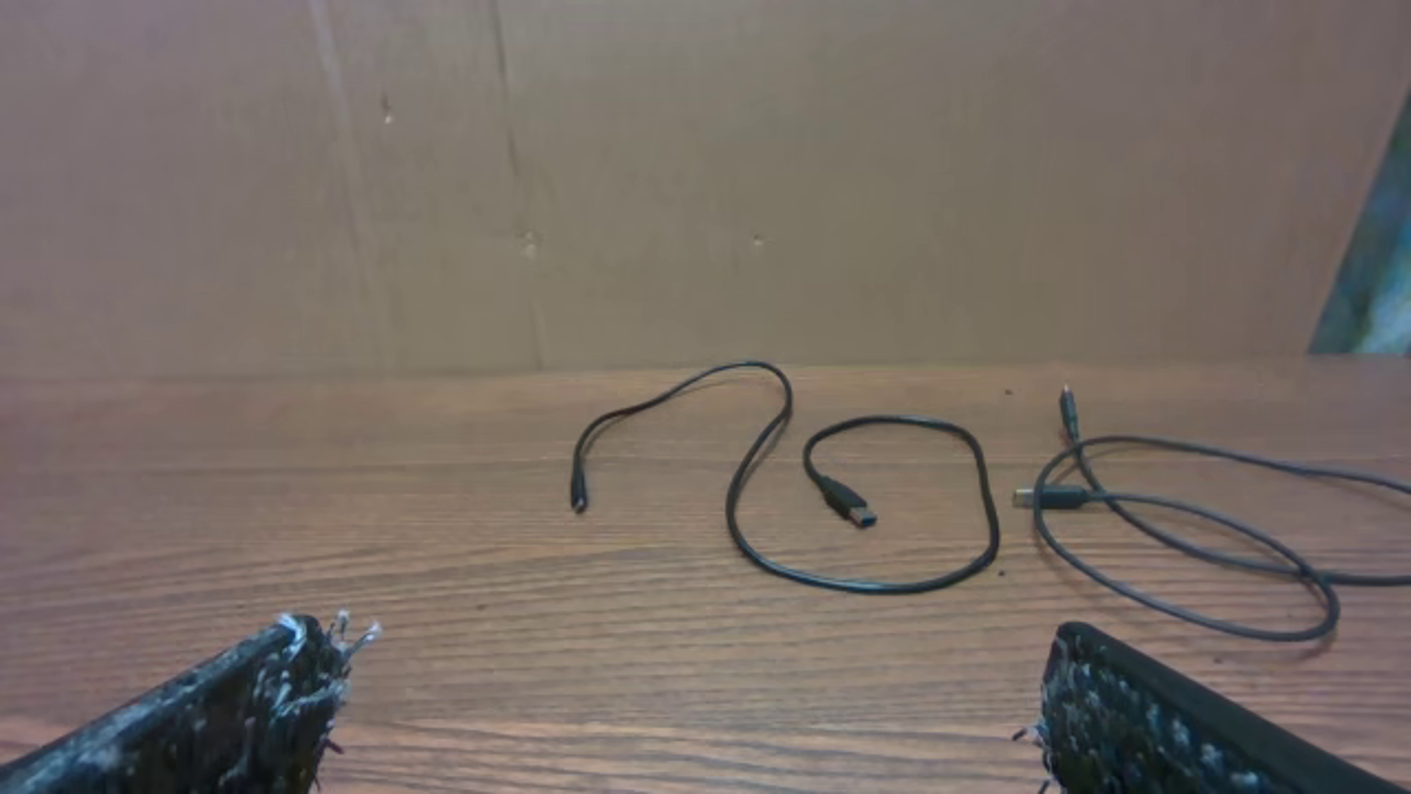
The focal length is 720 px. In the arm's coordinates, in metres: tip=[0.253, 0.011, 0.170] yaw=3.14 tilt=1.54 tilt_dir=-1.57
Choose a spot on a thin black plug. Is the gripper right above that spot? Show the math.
Thin black plug: at (849, 506)
Going straight down, the gripper lands: below the picture
Error right in the picture ≈ 0.080 m
Error up in the picture ≈ 0.278 m
Picture right, in the arm's axes = (cos(yaw), sin(yaw)) = (cos(3.14), sin(3.14)) = (-1.000, 0.002)
Picture up, in the arm's axes = (-sin(yaw), cos(yaw)) = (-0.002, -1.000)
Move = error right × picture right + error up × picture up = 0.080 × (-1.000, 0.002) + 0.278 × (-0.002, -1.000) = (-0.081, -0.278) m
Target = tip + move = (0.253, 0.011) + (-0.081, -0.278) = (0.172, -0.267) m
Distance to move = √((-0.081)² + (-0.278)²) = 0.290 m
Lined up (within 0.02 m)? 0.290 ≥ 0.02, so no
